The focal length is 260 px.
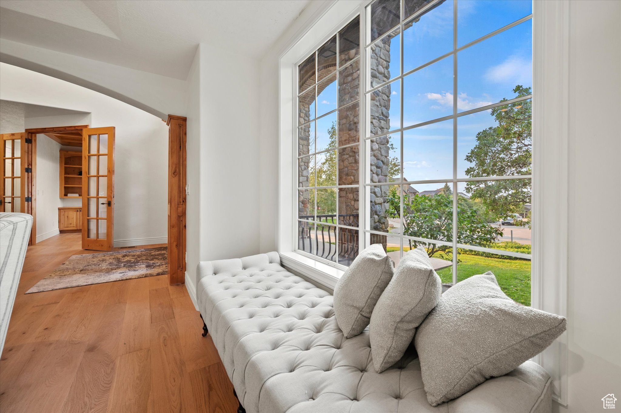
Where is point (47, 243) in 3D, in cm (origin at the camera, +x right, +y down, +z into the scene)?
(-549, 78, 553)

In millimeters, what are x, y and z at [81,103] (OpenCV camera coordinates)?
(-4330, -1954, 5004)

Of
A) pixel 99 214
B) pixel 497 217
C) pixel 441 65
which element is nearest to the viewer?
pixel 497 217

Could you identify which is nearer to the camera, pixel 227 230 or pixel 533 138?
pixel 533 138

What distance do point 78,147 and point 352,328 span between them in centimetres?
934

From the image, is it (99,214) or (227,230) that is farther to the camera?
(99,214)

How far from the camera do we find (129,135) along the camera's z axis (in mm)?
5574

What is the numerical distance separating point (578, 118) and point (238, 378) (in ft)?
4.92

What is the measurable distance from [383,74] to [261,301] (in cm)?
158

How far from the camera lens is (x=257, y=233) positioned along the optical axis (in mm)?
2822

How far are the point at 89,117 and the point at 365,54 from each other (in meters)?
5.90

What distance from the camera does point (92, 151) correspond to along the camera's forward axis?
5.16 metres

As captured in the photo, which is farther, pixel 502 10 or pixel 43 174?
pixel 43 174

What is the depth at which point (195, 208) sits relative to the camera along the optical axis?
2.70 meters

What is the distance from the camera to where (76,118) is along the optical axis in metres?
5.20

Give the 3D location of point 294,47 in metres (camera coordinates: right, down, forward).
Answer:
(-0.13, -1.36, 2.26)

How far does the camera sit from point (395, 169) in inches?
62.4

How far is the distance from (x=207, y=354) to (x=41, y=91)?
564 centimetres

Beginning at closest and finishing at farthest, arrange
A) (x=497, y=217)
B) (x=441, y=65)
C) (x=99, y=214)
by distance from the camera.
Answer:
(x=497, y=217), (x=441, y=65), (x=99, y=214)

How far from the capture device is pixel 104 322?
2271 millimetres

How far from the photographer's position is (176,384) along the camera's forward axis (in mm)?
1530

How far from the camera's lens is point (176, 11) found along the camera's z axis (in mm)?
2072

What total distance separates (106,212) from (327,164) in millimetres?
5026
